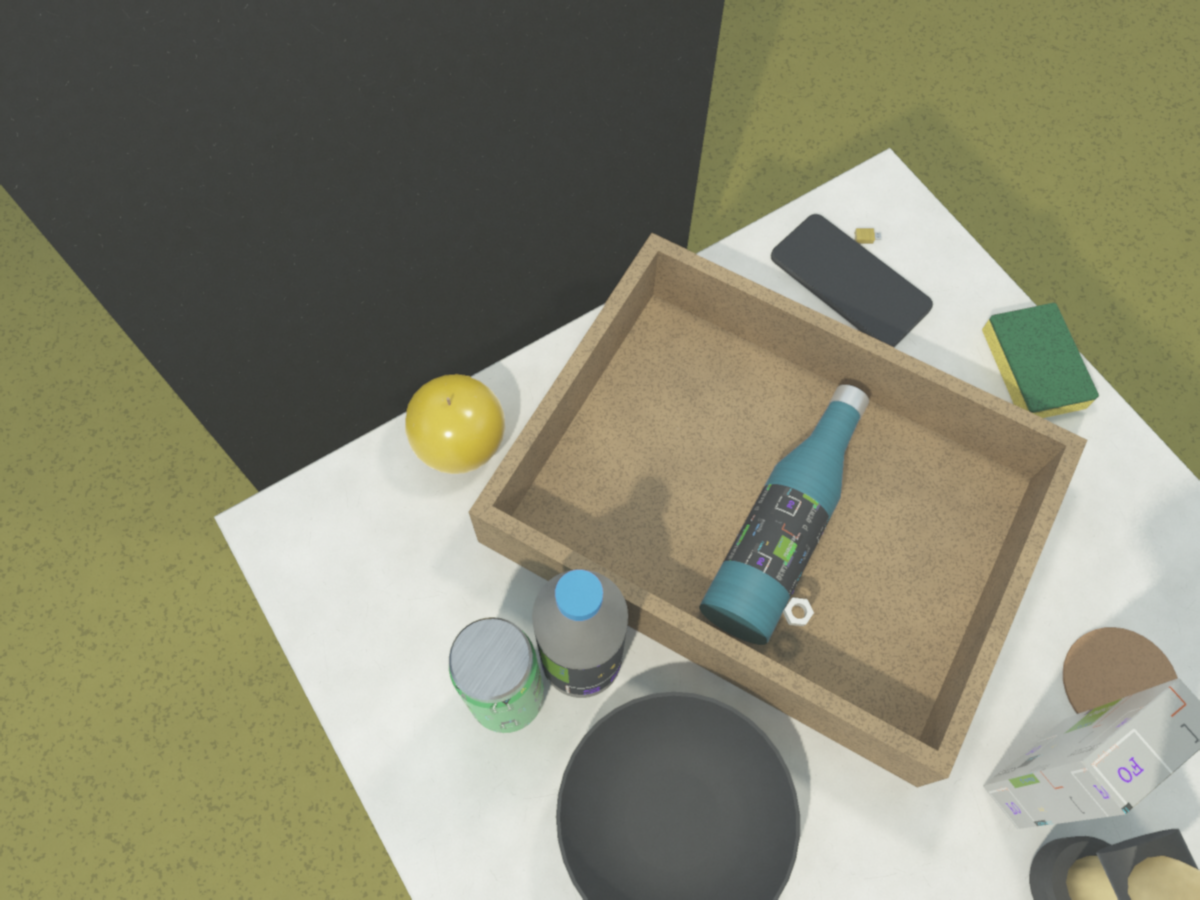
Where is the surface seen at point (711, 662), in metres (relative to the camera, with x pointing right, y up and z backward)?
(0.087, -0.165, -0.789)

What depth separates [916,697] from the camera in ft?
2.65

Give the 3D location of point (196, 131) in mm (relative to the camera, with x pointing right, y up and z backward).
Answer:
(-359, 284, -904)

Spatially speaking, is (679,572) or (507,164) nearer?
(679,572)

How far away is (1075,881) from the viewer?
712 millimetres

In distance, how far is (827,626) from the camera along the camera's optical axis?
0.83 m

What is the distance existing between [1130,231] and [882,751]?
5.451ft

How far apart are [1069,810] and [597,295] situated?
3.527 feet

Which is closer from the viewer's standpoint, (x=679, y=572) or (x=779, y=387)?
(x=679, y=572)

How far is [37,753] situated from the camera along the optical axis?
1.60 metres

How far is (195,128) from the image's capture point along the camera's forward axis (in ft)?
2.96

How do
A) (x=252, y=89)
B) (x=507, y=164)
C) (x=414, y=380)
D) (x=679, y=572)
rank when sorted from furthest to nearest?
1. (x=414, y=380)
2. (x=507, y=164)
3. (x=252, y=89)
4. (x=679, y=572)

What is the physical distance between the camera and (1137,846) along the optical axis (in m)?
0.63

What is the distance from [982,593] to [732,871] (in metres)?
0.30

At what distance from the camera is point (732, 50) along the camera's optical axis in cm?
219.5

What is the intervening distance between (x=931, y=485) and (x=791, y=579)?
0.577ft

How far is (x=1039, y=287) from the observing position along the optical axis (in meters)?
1.96
